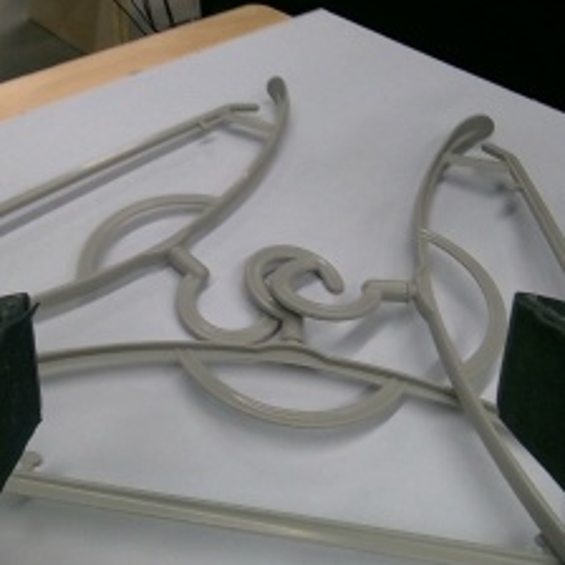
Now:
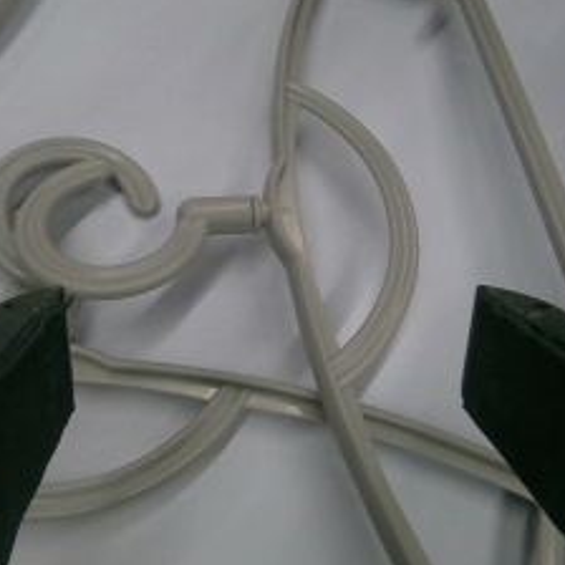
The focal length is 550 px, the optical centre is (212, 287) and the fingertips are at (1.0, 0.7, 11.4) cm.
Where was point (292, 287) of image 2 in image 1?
[432, 331]
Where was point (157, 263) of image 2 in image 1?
[353, 307]
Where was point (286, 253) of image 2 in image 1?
[428, 311]
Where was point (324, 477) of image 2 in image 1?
[456, 443]
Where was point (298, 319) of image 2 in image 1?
[437, 347]
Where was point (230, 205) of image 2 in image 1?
[394, 284]
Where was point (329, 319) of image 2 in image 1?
[455, 349]
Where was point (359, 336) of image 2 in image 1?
[474, 358]
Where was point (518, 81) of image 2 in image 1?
out of view
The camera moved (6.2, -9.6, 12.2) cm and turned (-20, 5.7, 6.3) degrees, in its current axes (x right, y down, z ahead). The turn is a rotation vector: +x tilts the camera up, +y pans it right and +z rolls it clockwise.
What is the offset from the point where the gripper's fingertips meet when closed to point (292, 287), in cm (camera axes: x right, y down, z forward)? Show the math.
In image 1: (432, 331)
Lens distortion: small
Corrected for the turn = (432, 331) rotated by (20, -5.7, -6.3) degrees = (371, 115)
Disparity in y = 115 - 287 = -172 px
Pixels from centre = 115 - 287 = -172 px
Depth = (focal length × move down - pixels from centre × move ahead) / disparity = (550 × (-9.6) - (-172) × 12.2) / (-172) = (-5280 - (-2098.4)) / (-172) = -3181.6 / (-172) = 18.5 cm
Right of the camera = (x - centre x) × depth / focal length = (292 - 212) × 18.5 / 550 = 2.7 cm
Down from the camera = (y - centre y) × depth / focal length = (287 - 287) × 18.5 / 550 = 0.0 cm
From the fingertips = (right, down, depth) - fingertips = (2.7, 0.0, 18.5) - (1.0, 0.7, 11.4) = (1.7, -0.7, 7.1) cm
Is that point where the fingertips would close? no
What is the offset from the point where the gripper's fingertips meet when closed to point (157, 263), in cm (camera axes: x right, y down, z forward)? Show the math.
In image 1: (353, 307)
Lens distortion: small
Corrected for the turn = (353, 307) rotated by (20, -5.7, -6.3) degrees = (292, 98)
Disparity in y = 98 - 263 = -165 px
Pixels from centre = 98 - 287 = -189 px
Depth = (focal length × move down - pixels from centre × move ahead) / disparity = (550 × (-9.6) - (-189) × 12.2) / (-165) = (-5280 - (-2305.8)) / (-165) = -2974.2 / (-165) = 18.0 cm
Right of the camera = (x - centre x) × depth / focal length = (157 - 212) × 18.0 / 550 = -1.8 cm
Down from the camera = (y - centre y) × depth / focal length = (263 - 287) × 18.0 / 550 = -0.8 cm
From the fingertips = (right, down, depth) - fingertips = (-1.8, -0.8, 18.0) - (1.0, 0.7, 11.4) = (-2.8, -1.5, 6.6) cm
Is that point where the fingertips would close? no
